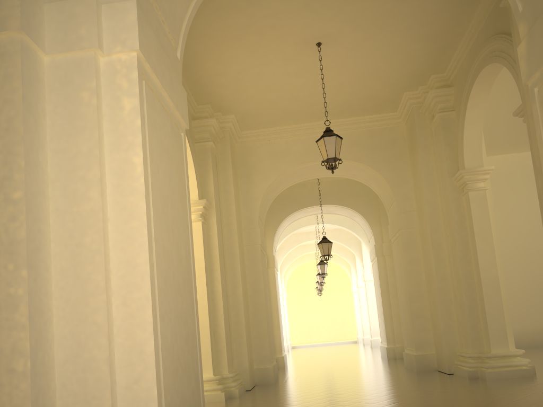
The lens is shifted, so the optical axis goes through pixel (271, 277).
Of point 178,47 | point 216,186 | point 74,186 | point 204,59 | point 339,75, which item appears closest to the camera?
point 74,186

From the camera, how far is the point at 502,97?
11.9 meters

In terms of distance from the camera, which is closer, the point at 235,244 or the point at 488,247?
the point at 488,247

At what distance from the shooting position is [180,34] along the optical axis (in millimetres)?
5054

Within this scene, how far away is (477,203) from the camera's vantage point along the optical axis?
960 centimetres

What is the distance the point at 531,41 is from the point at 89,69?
4127 mm

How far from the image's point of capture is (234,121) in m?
11.4

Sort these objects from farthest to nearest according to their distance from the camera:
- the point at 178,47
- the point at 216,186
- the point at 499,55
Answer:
the point at 216,186 > the point at 499,55 > the point at 178,47

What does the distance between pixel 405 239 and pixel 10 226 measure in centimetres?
1004

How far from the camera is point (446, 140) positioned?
33.3 ft

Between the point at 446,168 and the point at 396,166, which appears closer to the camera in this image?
the point at 446,168

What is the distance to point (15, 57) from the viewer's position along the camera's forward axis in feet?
10.8

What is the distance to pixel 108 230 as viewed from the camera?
3518 millimetres

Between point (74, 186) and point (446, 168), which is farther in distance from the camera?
point (446, 168)

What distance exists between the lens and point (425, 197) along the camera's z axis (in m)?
10.8

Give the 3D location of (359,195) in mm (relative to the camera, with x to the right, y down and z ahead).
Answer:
(3125, -2912, 16535)

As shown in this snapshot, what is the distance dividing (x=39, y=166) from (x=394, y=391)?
280 inches

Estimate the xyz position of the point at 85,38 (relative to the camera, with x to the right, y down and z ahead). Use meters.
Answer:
(-1.43, -1.84, 3.56)

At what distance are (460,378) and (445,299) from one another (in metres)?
1.84

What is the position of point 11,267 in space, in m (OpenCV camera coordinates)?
(-1.76, -0.07, 3.14)

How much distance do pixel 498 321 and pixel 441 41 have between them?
18.5 feet

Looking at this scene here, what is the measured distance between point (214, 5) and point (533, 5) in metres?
4.90

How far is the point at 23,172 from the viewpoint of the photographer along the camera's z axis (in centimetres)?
320
